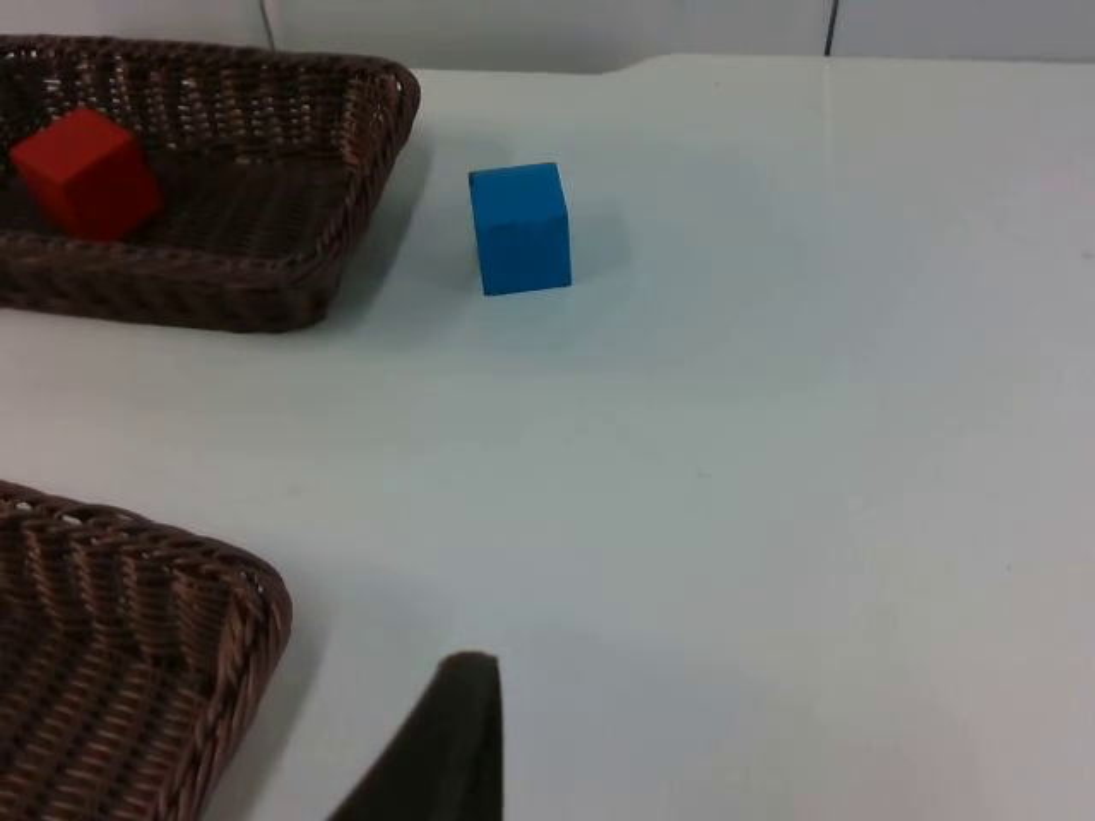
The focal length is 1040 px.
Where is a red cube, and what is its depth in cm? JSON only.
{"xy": [84, 171], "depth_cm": 56.1}
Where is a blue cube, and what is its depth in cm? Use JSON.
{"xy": [522, 228], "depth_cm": 54.9}
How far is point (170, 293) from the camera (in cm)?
53.5
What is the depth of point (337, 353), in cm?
55.7
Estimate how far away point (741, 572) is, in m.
0.456
